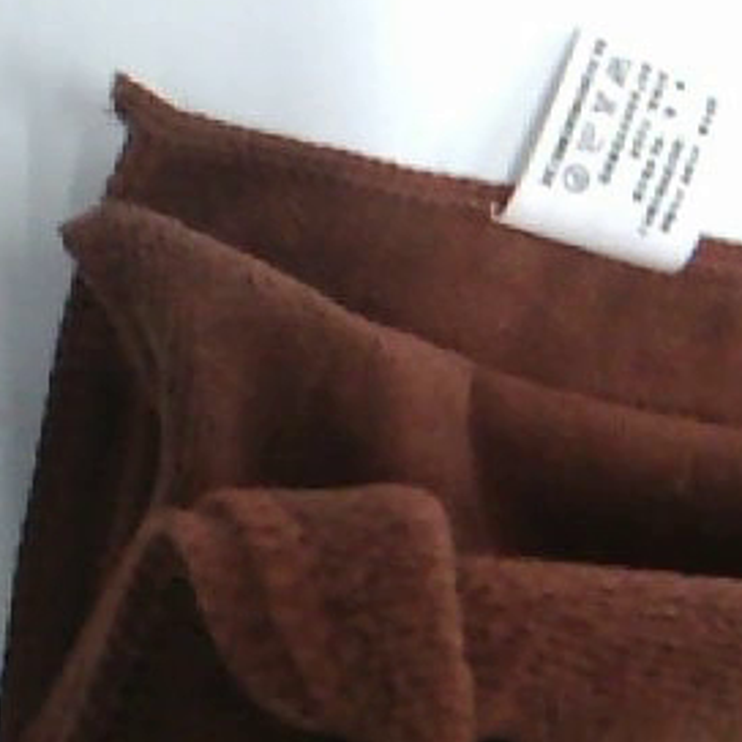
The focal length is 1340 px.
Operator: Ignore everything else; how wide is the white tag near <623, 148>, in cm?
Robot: I'd estimate 2.5 cm.
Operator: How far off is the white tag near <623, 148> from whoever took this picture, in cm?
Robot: Depth: 19.3 cm.
